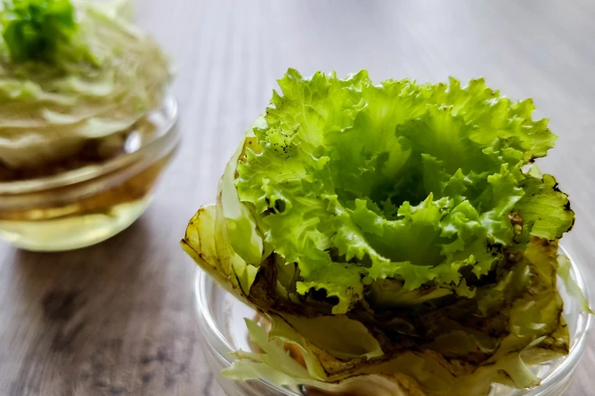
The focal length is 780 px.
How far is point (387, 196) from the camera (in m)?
0.190
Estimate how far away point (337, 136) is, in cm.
18.7
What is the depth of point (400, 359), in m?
0.182
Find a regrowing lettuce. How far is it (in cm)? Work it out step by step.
Position in the image: (392, 240)
Edges: (217, 198), (584, 304)
Size in the image = √((584 - 217)² + (304 - 198)²) = 382 px
Physical size ≈ 9.0 cm
Depth = focal length × physical size / size in the image = 780 × 9.0 / 382 = 18.4 cm
